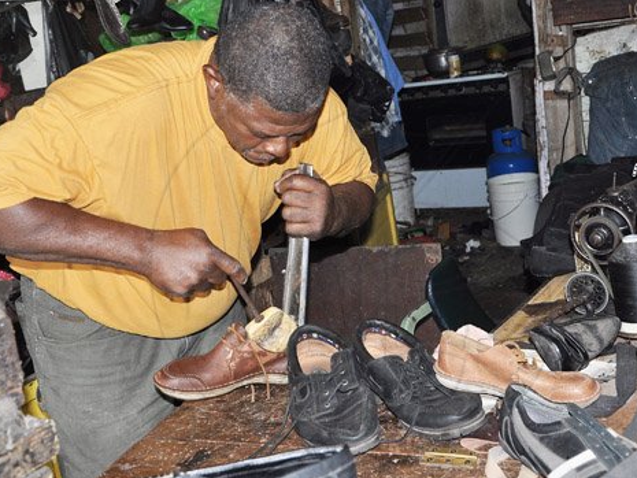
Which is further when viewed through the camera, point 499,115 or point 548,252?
point 499,115

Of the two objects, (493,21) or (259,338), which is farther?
(493,21)

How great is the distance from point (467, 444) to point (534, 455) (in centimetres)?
26

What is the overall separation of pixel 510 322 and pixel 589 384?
759 millimetres

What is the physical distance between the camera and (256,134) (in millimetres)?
2404

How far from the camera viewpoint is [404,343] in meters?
2.37

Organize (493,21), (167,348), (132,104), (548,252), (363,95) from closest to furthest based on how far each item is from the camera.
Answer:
(132,104) < (167,348) < (548,252) < (363,95) < (493,21)

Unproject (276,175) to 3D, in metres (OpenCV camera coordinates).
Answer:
(-0.15, -0.22, 2.83)

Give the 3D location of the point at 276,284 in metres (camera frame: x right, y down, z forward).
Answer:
(-0.20, 0.22, 3.93)

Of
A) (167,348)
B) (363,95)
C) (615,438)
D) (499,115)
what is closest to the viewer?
(615,438)

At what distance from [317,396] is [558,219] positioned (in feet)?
6.74

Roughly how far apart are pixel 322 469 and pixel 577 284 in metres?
1.65

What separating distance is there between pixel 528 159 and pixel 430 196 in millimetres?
1498

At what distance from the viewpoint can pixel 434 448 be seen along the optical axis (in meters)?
2.03

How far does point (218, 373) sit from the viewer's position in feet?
7.90

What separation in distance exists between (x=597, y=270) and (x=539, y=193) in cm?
459

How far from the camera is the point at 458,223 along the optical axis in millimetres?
8531

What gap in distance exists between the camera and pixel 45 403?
2.87 metres

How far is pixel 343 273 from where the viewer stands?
12.7ft

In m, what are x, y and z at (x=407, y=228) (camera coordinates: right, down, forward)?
(0.84, -0.10, 7.65)

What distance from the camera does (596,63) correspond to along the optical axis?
6.22m

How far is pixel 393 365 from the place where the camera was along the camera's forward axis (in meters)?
2.19

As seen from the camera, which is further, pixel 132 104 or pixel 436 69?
pixel 436 69
